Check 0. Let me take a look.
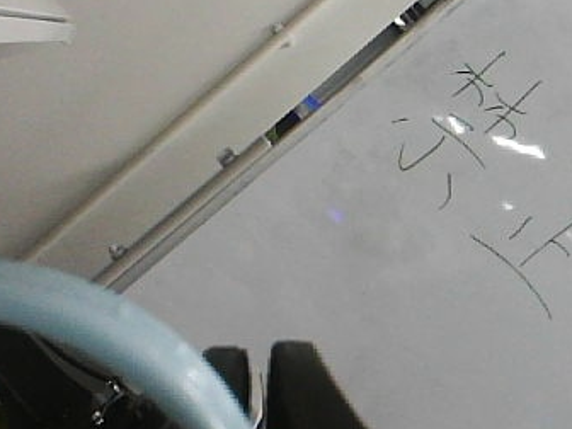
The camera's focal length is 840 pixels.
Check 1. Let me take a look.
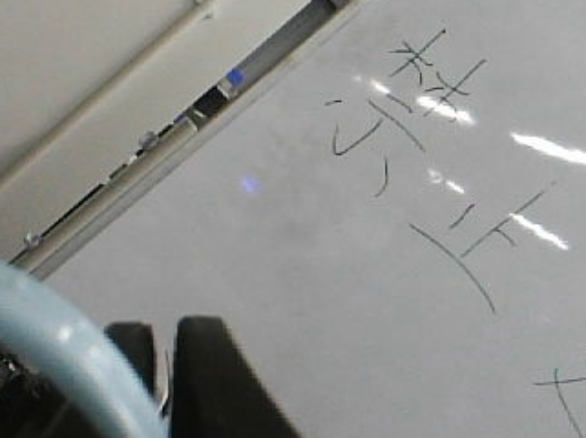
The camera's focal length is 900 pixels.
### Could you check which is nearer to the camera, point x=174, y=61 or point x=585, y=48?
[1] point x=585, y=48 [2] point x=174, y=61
1

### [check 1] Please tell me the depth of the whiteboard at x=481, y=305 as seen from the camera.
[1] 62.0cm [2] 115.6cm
2

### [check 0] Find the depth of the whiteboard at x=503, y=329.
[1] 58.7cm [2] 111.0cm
2

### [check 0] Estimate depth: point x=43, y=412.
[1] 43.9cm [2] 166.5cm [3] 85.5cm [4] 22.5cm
1

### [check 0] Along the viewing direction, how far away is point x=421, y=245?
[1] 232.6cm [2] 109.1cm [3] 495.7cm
2

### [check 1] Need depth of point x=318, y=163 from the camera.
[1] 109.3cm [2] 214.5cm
1

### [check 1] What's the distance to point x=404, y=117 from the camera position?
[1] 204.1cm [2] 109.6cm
2

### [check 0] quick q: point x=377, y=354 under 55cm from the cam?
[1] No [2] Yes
1

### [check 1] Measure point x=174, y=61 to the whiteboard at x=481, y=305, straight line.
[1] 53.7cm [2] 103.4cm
1

